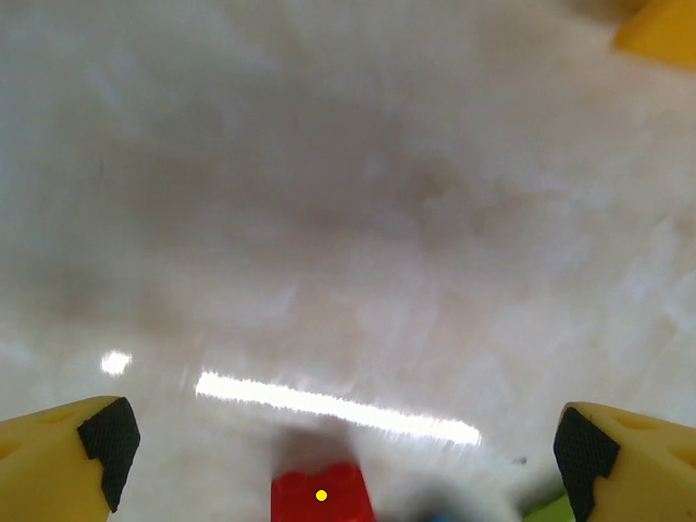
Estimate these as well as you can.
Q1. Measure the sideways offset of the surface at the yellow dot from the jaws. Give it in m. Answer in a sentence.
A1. Measured sideways from the fingers, the position of the surface at the yellow dot is 0.007 meters left.

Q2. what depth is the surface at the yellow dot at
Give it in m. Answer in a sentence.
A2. Seen from the camera, the surface at the yellow dot lies at a depth of 0.132 meters.

